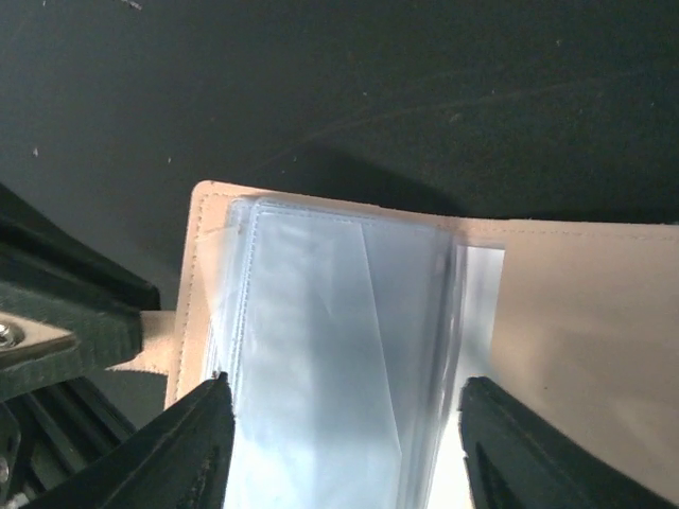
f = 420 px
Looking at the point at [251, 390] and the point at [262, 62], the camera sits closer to the point at [251, 390].
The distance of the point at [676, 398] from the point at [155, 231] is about 21.8 cm.
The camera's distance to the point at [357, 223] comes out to 11.3 cm.
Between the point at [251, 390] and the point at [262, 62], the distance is 14.2 cm.
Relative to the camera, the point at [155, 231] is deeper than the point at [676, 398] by 11.9 cm.
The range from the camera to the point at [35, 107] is 30.5 cm.
